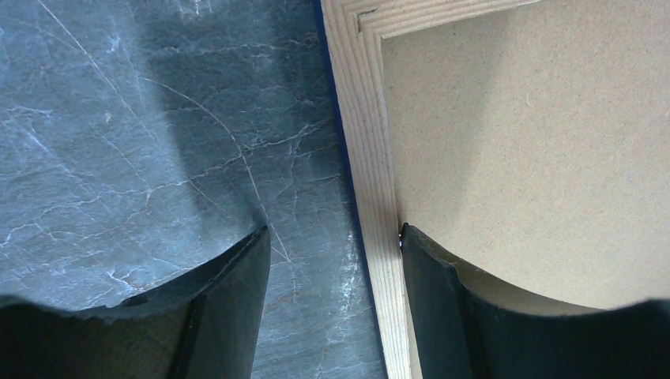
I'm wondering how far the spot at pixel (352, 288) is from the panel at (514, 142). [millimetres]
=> 108 mm.
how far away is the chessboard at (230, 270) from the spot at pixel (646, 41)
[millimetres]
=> Not in frame.
